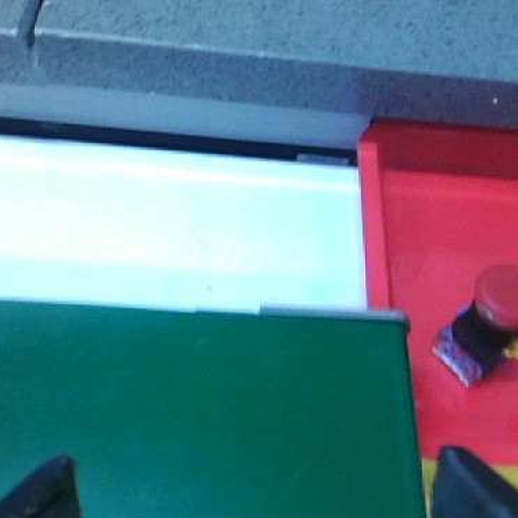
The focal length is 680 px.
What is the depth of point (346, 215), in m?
0.475
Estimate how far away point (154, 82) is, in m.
0.430
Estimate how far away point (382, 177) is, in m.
0.491
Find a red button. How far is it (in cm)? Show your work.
Location: (511, 295)
Opposite edges: (511, 265), (511, 329)
Size in pixels = 329 - 265 = 64 px
Actual size ≈ 3.5 cm
Distance from the camera = focal length * actual size / size in pixels = 680 * 3.5 / 64 = 37.2 cm
